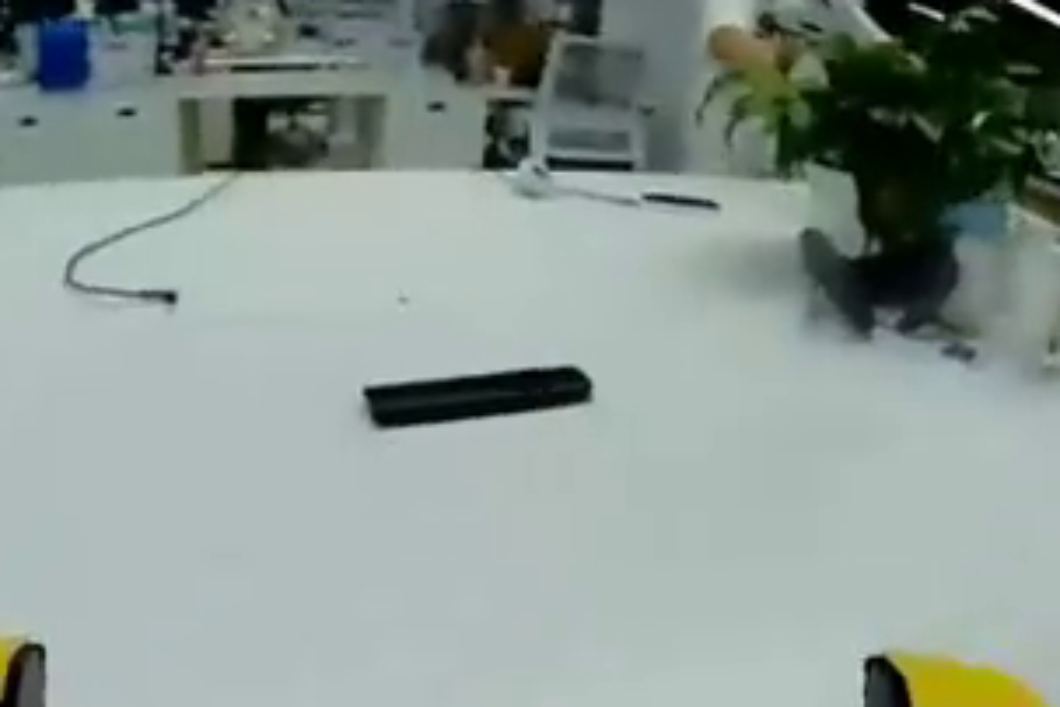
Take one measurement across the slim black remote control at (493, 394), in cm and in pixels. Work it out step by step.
Actual size ≈ 15.0 cm
Edges: (365, 409), (591, 384)
Apparent size = √((591 - 365)² + (409 - 384)²) = 227 px
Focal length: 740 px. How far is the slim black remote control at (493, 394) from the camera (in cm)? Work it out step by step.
Distance from the camera = focal length · actual size / apparent size = 740 · 15.0 / 227 = 48.9 cm
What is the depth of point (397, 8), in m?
3.98
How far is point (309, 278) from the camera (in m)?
0.69
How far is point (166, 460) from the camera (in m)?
0.39
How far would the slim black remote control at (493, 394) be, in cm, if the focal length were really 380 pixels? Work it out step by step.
Distance from the camera = focal length · actual size / apparent size = 380 · 15.0 / 227 = 25.1 cm
